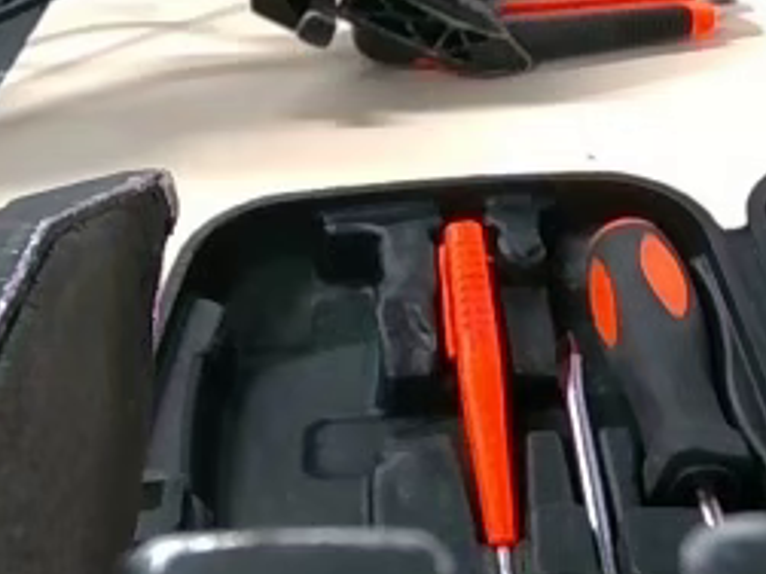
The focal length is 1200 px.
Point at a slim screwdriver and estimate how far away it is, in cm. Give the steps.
Location: (648, 334)
Opposite edges: (620, 387), (713, 357)
Span in the image = √((713 − 620)² + (387 − 357)²) = 98 px
Actual span ≈ 2.3 cm
Distance from the camera = focal length × actual span ÷ span in the image = 1200 × 2.3 ÷ 98 = 28.2 cm
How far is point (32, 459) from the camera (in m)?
0.067
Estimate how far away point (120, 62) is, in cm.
48.1
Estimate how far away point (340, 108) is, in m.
0.444
